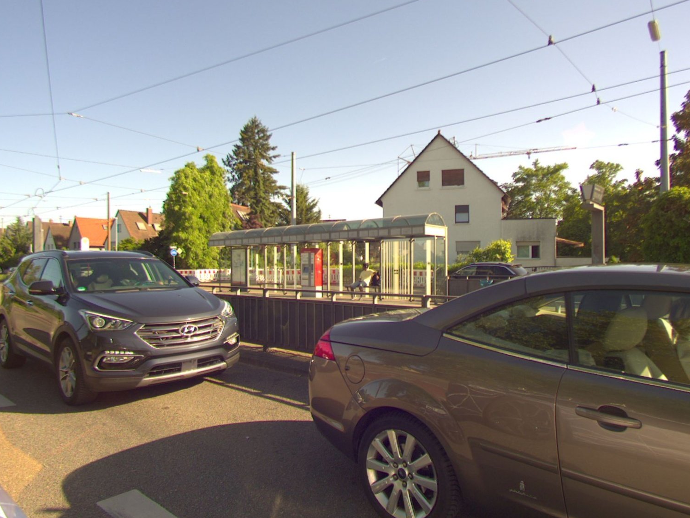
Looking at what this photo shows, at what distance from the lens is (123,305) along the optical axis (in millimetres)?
4860

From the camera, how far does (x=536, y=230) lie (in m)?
34.0

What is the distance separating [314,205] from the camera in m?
65.0

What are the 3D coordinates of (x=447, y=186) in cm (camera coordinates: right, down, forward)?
(805, -555, 3617)

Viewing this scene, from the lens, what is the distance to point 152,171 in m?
36.8

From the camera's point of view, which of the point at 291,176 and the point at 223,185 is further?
the point at 223,185

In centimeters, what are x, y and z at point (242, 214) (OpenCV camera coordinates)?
(-1503, -626, 6764)

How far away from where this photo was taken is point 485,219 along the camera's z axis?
3515cm

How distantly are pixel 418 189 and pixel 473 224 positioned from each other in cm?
512

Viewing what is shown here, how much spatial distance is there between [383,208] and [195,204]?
19.4 m

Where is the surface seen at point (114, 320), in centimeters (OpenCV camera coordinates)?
(-240, 62, 482)

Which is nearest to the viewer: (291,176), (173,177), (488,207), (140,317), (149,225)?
(140,317)

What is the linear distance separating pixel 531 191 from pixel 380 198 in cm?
2494

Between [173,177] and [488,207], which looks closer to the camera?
[488,207]

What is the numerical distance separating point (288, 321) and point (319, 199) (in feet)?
194

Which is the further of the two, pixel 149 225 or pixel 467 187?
pixel 149 225

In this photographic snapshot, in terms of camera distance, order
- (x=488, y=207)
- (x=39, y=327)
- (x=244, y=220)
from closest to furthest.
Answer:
1. (x=39, y=327)
2. (x=488, y=207)
3. (x=244, y=220)

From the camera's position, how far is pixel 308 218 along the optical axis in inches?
2594

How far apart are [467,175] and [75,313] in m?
33.9

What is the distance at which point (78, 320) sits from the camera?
4.73 meters

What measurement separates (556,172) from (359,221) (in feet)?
144

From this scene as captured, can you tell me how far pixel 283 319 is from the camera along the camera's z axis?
6.74 m

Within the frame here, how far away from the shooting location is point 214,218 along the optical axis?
155ft
